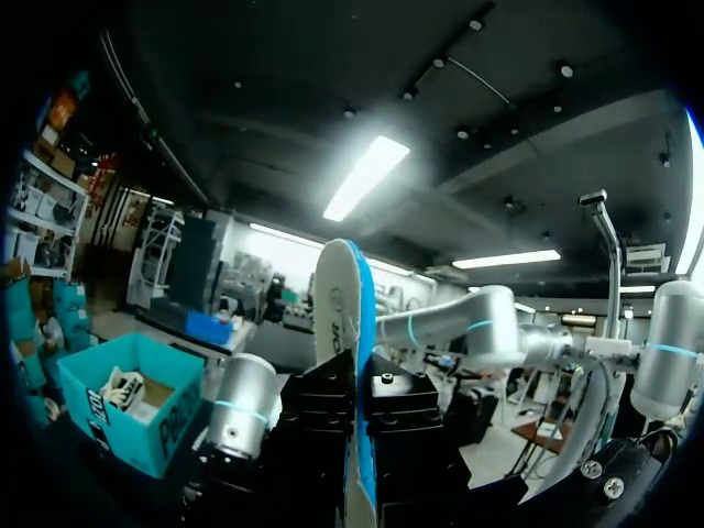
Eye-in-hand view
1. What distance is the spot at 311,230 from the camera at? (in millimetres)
4787 mm
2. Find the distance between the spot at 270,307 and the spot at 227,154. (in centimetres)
286.0 cm
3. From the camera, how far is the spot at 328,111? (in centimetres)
200.2 cm
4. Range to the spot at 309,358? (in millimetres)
1586 mm
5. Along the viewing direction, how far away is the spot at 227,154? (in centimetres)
299.5 cm
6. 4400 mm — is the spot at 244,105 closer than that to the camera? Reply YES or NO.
YES
